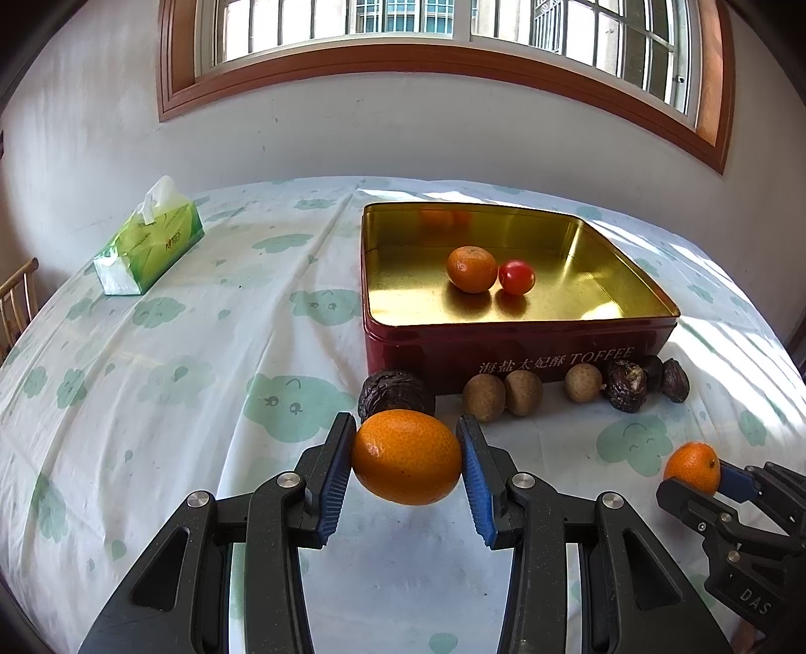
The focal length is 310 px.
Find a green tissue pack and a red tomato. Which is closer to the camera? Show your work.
Green tissue pack: at (163, 228), depth ≈ 25.9 cm
Red tomato: at (516, 275), depth ≈ 23.4 cm
Comparison: 23.4 < 25.9
Answer: red tomato
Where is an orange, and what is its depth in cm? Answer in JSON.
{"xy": [407, 457], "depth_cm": 9.6}
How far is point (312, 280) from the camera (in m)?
0.26
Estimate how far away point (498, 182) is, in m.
0.59
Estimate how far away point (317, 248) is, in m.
0.30
